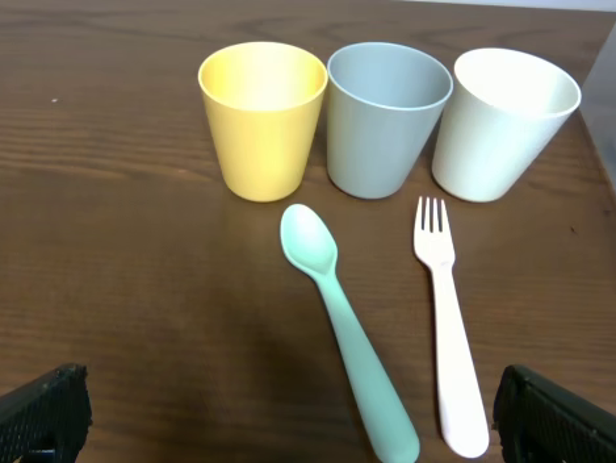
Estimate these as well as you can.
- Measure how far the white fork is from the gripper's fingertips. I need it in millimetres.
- 146 mm
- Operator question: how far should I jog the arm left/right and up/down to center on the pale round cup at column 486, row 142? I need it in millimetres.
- 124 mm to the right, then 9 mm up
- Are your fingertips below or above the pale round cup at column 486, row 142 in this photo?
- below
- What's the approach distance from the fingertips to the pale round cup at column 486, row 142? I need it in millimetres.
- 191 mm
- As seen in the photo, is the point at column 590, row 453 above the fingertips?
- no
